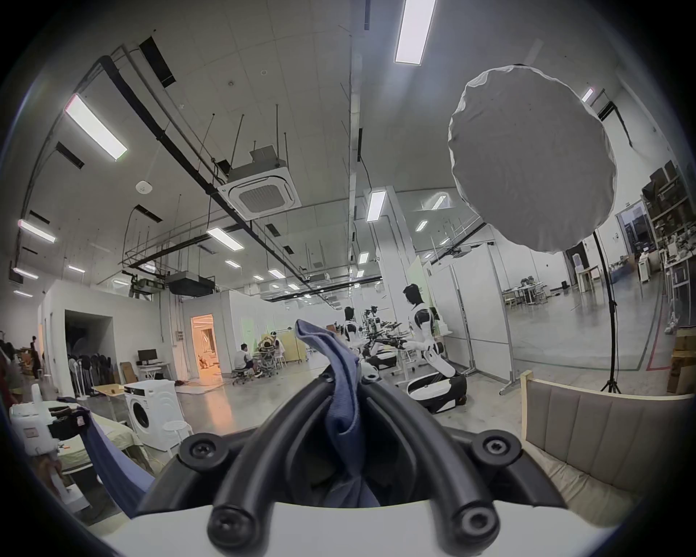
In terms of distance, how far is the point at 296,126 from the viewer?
360.4 centimetres

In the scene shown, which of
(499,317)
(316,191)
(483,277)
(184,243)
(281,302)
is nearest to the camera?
(499,317)

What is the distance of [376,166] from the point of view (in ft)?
18.112

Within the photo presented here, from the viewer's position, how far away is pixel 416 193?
7276mm

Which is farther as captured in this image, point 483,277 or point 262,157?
point 262,157

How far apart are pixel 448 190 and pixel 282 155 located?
21.348 feet

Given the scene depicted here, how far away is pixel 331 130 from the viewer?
3.929 metres

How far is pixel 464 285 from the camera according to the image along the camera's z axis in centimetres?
278.2

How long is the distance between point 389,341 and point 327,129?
451.9cm

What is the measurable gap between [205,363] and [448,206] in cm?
1157.8

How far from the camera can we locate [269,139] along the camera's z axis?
376.0 centimetres

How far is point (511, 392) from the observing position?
5.488 ft

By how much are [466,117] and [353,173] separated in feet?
12.724

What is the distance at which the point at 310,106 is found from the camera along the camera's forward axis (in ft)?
10.448

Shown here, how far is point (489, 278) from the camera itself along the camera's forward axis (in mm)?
2116

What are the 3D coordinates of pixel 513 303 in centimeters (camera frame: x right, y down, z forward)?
(839.0, 127.2, 821.6)

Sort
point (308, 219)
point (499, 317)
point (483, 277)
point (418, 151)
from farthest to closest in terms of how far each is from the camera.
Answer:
1. point (308, 219)
2. point (418, 151)
3. point (483, 277)
4. point (499, 317)

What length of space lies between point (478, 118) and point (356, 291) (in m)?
8.117

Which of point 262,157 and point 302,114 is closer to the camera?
point 302,114

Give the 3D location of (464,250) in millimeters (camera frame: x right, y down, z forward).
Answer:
(6239, -1526, 9850)

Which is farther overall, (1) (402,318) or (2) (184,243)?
(1) (402,318)

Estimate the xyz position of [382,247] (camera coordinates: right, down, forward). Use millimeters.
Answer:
(1088, -972, 6417)

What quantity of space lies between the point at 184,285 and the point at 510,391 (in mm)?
8342
